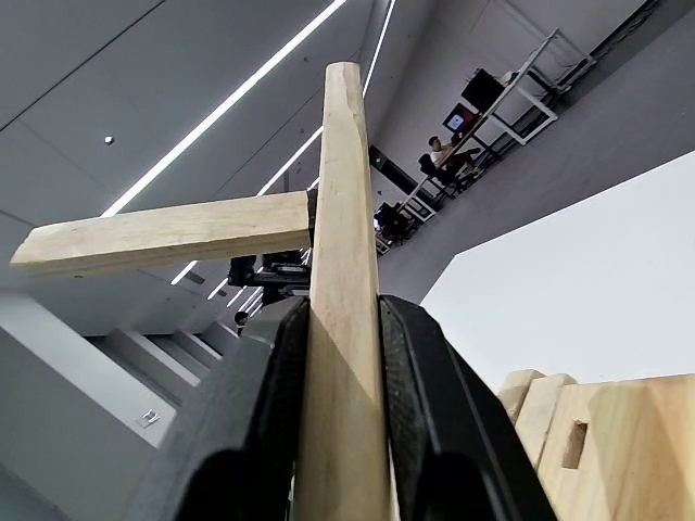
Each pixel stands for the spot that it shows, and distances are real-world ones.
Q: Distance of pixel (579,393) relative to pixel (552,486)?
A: 7.5 cm.
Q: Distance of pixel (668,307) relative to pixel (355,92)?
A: 29.3 cm.
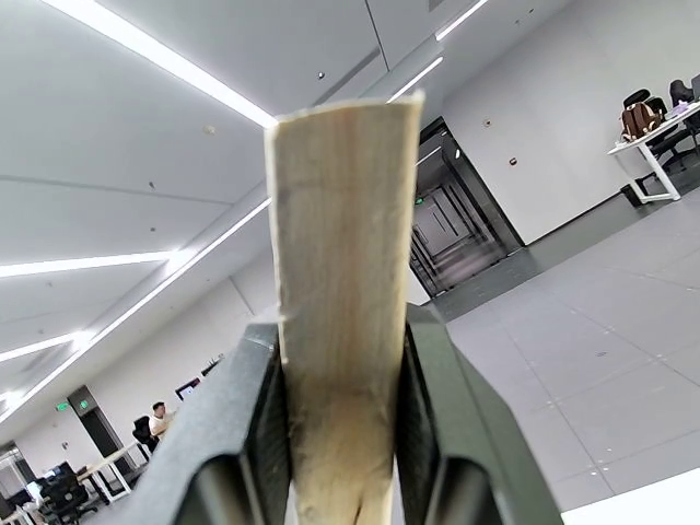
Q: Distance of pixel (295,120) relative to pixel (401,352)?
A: 4.8 cm.
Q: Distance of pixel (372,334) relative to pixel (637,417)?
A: 152.5 cm.
